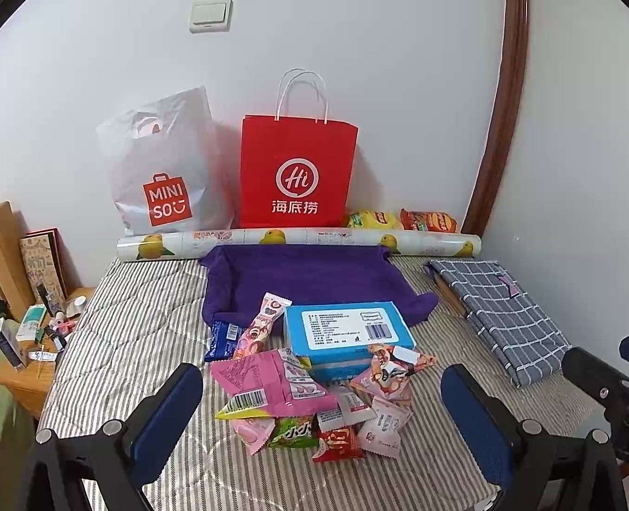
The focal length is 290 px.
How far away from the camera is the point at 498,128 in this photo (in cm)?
65.6

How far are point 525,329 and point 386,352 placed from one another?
36.2 centimetres

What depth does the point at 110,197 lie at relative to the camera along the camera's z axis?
582 mm

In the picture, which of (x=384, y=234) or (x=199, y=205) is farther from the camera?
(x=384, y=234)

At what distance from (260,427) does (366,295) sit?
0.315m

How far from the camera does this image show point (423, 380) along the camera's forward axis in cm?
34.5

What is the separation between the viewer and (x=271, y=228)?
56.6 cm

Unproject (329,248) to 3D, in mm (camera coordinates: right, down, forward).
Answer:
(31, -15, 581)

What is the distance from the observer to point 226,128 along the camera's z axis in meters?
0.579

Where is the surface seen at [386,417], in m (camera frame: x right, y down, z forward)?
(0.080, 0.180, 0.277)

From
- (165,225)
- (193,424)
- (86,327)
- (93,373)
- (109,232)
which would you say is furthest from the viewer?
(109,232)

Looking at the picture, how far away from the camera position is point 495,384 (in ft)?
1.109

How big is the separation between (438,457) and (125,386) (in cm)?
39.4

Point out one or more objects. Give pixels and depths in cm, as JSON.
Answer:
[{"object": "snack packets", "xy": [327, 404], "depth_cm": 22.2}, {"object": "blue box", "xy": [348, 334], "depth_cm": 33.5}]

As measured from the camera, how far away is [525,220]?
63.9 cm

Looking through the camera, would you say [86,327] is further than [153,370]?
Yes

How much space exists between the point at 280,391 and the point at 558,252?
0.727 metres

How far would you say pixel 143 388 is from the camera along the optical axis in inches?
11.21
